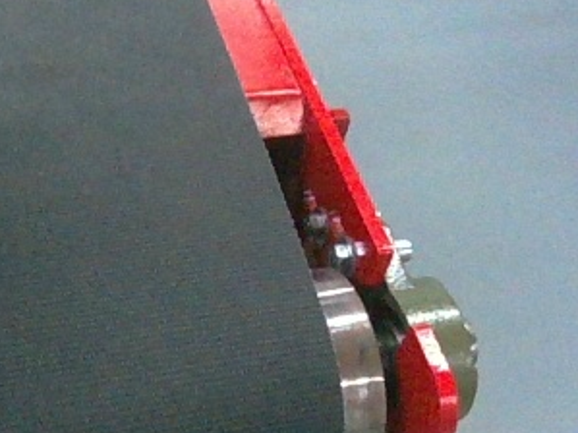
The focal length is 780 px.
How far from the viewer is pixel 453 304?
324 millimetres

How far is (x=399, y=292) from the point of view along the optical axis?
32.0 cm

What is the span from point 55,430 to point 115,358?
0.033 metres

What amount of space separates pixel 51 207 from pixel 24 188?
0.051ft

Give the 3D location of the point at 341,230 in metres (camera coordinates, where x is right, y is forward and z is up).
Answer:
(0.022, 0.342, -0.006)

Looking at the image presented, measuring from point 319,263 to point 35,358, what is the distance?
5.23 inches

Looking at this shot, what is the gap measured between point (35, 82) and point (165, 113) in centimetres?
6.4

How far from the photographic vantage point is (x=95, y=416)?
261mm

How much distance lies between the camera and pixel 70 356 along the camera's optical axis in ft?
0.886

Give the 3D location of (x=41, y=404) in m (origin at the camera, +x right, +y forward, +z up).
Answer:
(-0.086, 0.259, -0.066)

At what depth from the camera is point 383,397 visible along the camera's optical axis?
30.2 cm

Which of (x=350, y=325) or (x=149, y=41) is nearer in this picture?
(x=350, y=325)

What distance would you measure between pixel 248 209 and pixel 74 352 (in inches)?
3.80

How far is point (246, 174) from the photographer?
1.106 feet

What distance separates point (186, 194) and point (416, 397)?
0.405 feet

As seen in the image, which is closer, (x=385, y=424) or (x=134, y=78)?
(x=385, y=424)

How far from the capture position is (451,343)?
12.29 inches

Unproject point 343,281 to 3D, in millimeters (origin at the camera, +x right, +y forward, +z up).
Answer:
(21, 316, -26)

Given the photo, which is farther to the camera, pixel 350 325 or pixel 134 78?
pixel 134 78

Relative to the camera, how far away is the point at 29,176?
0.315 meters

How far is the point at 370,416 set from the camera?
29.9 centimetres
